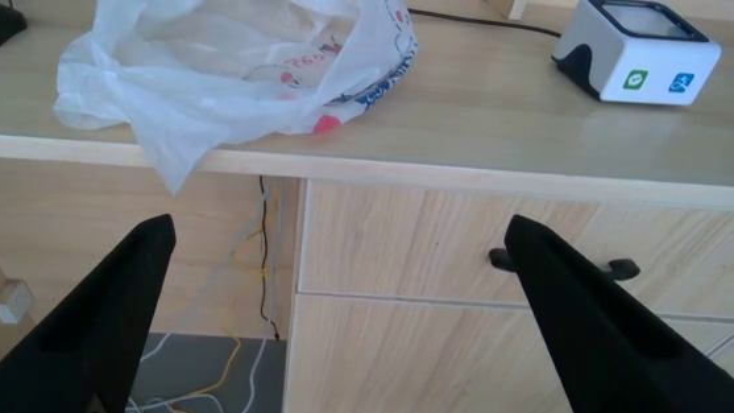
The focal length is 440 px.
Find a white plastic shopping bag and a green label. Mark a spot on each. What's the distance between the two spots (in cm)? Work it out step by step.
White plastic shopping bag: at (156, 70), depth: about 28.5 cm
Green label: at (635, 79), depth: about 40.7 cm
Difference in the image plane: about 40.9 cm
Depth difference = 40.7 - 28.5 = 12.2 cm
Total distance = sqrt(difference in the image plane^2 + depth difference^2) = sqrt(40.9^2 + 12.2^2) = 42.7 cm
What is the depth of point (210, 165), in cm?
30.6
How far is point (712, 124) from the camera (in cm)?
40.8
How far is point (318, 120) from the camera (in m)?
0.317
